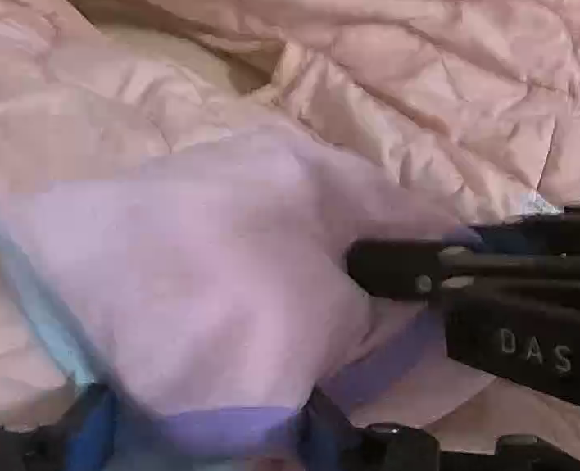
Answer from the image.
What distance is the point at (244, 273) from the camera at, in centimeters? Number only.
17
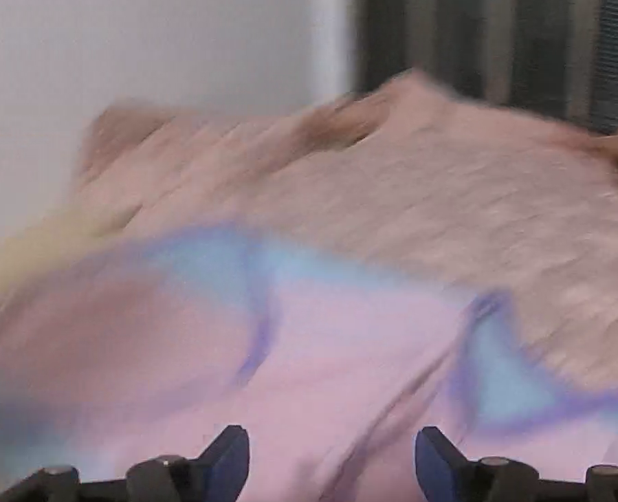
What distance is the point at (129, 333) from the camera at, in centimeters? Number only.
34
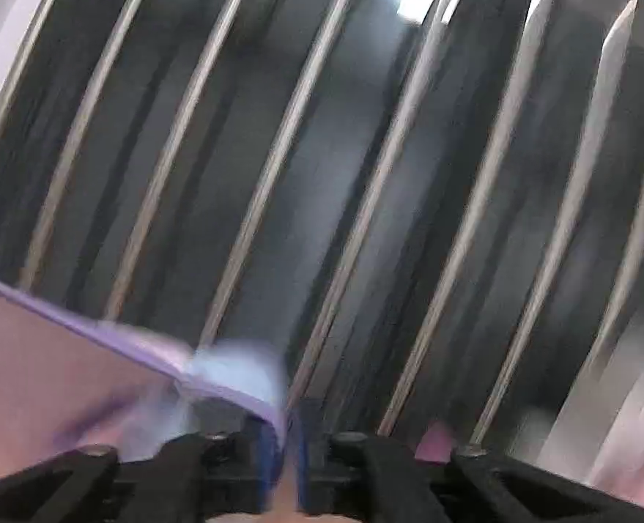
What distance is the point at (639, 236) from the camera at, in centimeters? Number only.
73
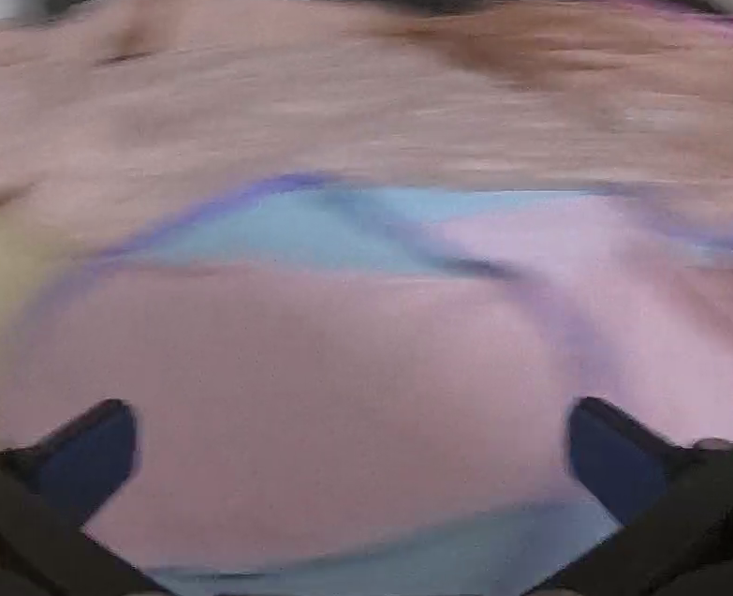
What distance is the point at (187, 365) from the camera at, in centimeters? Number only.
26
